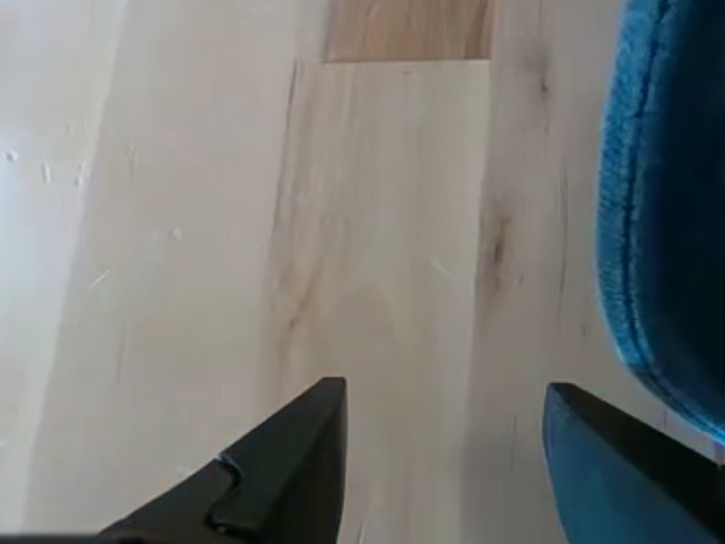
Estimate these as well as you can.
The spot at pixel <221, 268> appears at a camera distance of 14 centimeters.
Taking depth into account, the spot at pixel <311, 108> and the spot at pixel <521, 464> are 9 centimeters apart.
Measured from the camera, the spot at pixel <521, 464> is 12 centimeters away.
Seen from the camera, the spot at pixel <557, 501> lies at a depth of 10 centimeters.
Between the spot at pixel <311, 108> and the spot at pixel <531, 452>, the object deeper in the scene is the spot at pixel <311, 108>.
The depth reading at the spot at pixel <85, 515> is 14 centimeters.
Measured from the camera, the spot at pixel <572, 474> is 9 centimeters away.
